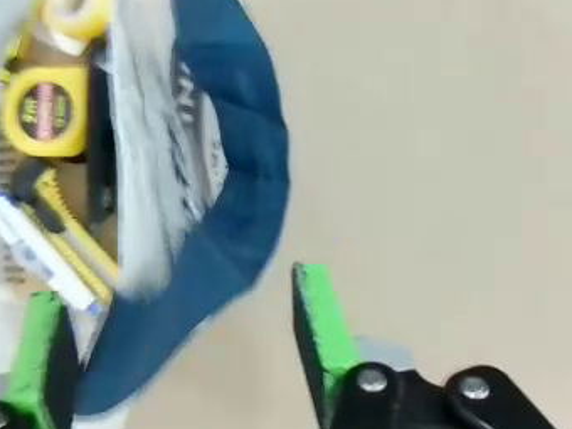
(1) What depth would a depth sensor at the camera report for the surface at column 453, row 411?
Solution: approx. 9.5 centimetres
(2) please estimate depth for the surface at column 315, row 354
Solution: approx. 11.5 centimetres
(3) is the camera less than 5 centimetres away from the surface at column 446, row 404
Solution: nope
